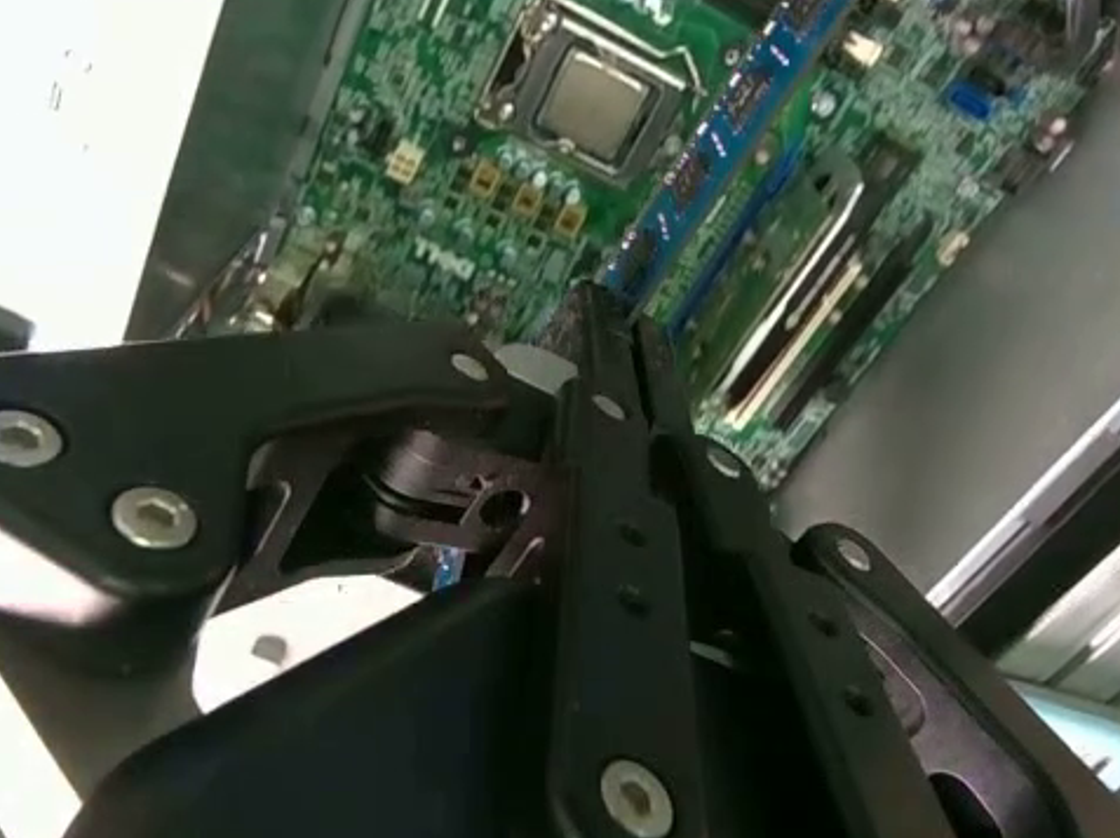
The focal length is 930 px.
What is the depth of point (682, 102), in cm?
34.3
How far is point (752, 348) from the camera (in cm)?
31.7
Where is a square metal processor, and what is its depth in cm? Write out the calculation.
Pixel: (595, 104)
Endpoints: (550, 87), (636, 126)
Span in the image = √((636 - 550)² + (126 - 87)²) = 94 px
Physical span ≈ 3.5 cm
Depth = focal length × physical span / span in the image = 930 × 3.5 / 94 = 34.6 cm
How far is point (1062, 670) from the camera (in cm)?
50.1
